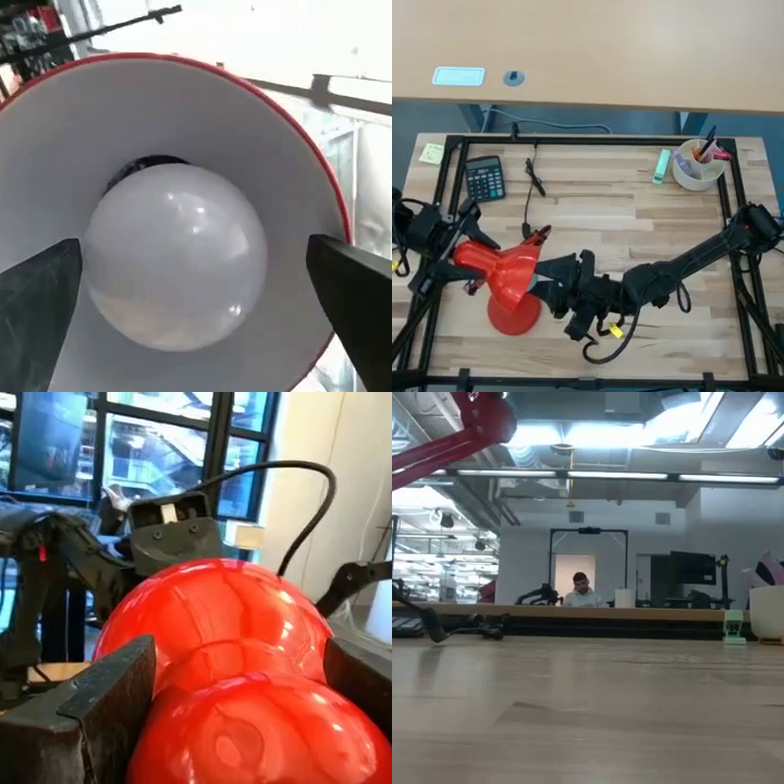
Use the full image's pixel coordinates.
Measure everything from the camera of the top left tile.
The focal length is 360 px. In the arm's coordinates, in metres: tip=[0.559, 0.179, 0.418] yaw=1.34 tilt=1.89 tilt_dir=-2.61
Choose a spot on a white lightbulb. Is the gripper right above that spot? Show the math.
White lightbulb: pixel (176, 255)
Where the gripper would land: (147, 277)
Gap right in the picture ≈ 0.000 m
Gap up in the picture ≈ -0.008 m, after correcting for the viewing angle (in raw pixels, the point is above the landing spot)
Picture right, in the arm's axes = (cos(yaw), sin(yaw)) = (cos(1.34), sin(1.34)) = (0.229, 0.973)
Picture up, in the arm's axes = (-sin(yaw), cos(yaw)) = (-0.973, 0.229)
Move = gap right × picture right + gap up × picture up = 0.000 × (0.229, 0.973) + (-0.008) × (-0.973, 0.229) = (0.008, -0.002) m
Goal = tip + move = (0.559, 0.179) + (0.008, -0.002) = (0.567, 0.177) m
Distance to move = √(0.008² + (-0.002)²) = 0.008 m
Lined up (within 0.02 m)? 0.008 < 0.02, so yes
